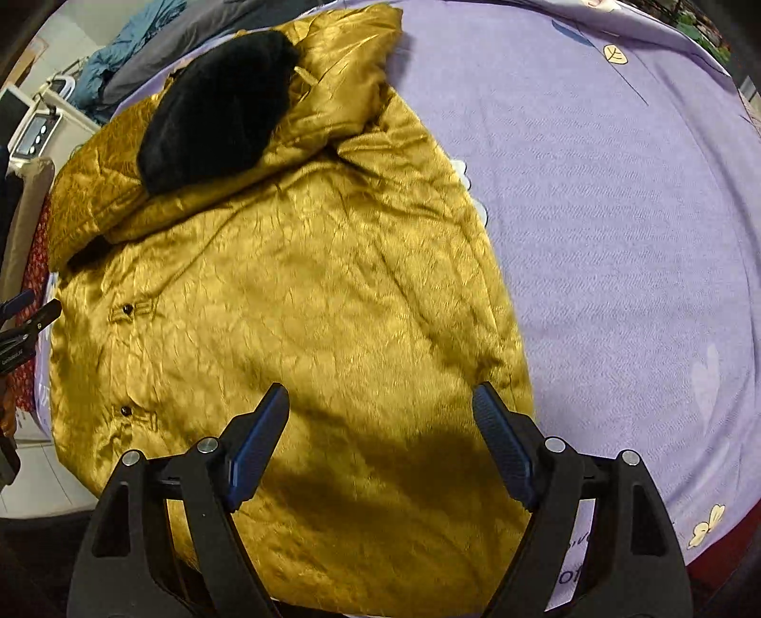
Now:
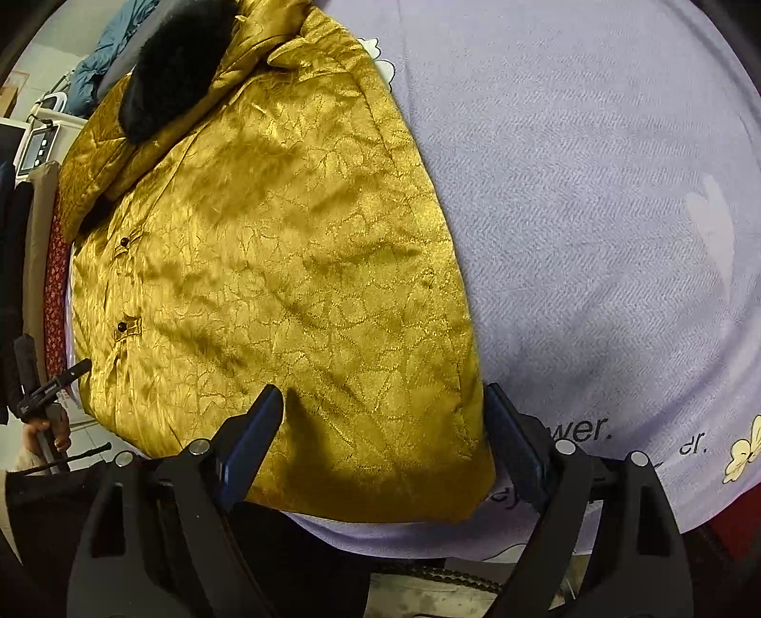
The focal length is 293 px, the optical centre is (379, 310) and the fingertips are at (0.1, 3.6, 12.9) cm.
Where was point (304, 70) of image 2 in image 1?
[387, 180]
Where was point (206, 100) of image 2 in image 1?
[253, 173]
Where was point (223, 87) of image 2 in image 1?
[278, 164]
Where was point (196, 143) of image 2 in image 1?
[234, 224]
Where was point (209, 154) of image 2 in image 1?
[254, 249]
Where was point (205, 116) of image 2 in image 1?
[246, 190]
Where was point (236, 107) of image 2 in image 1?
[293, 196]
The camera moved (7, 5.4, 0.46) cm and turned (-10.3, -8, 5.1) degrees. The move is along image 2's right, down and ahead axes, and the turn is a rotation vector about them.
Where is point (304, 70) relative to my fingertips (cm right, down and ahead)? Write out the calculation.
Same point in image 1: (387, 180)
Lens distortion: too large to triangulate
Depth by eye ≈ 14.2 cm
Right of the camera ≈ -5.0 cm
Down from the camera ≈ -16.2 cm
Offset = (right, down, depth) - fingertips = (-5.0, -16.2, 14.2) - (0.1, 3.6, 12.9) = (-5.1, -19.8, 1.3) cm
Between the fingers? no
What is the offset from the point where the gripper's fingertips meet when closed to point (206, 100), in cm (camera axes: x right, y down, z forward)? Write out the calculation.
Same point in image 1: (253, 173)
Lens distortion: too large to triangulate
Depth by eye ≈ 16.6 cm
Right of the camera ≈ -14.5 cm
Down from the camera ≈ -17.7 cm
Offset = (right, down, depth) - fingertips = (-14.5, -17.7, 16.6) - (0.1, 3.6, 12.9) = (-14.6, -21.3, 3.7) cm
Between the fingers? no
